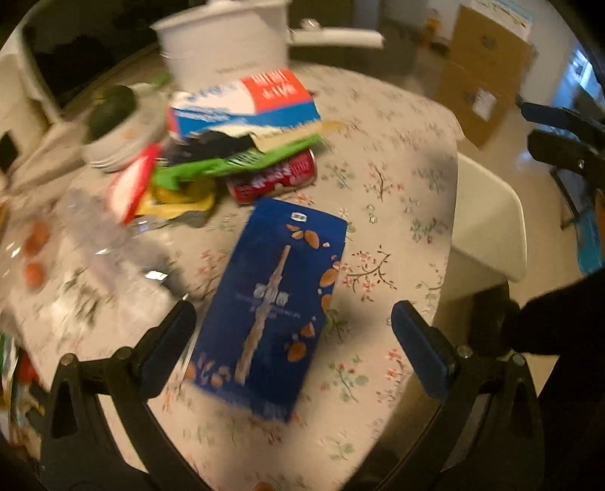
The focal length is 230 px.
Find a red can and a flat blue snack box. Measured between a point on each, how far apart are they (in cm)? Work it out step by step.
Red can: pixel (274, 178), depth ≈ 20.9 cm
Flat blue snack box: pixel (274, 298), depth ≈ 16.9 cm
Offset across the image ≈ 10.1 cm
Depth offset = 20.9 − 16.9 = 4.0 cm
Distance = √(offset across the image² + depth offset²) = √(10.1² + 4.0²) = 10.9 cm
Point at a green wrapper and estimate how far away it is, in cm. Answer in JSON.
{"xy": [235, 162], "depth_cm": 17.7}
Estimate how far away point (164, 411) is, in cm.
14.3
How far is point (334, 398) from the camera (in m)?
0.155
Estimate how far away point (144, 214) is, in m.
0.203
